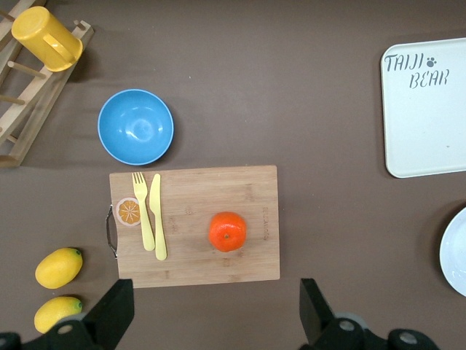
Which way along the left-right axis of the frame is the cutting board at (194, 248) from the hand? left
Does the straight-line distance between the gripper's fingertips and the orange at (226, 231) exceed 80 cm? Return a boolean. false
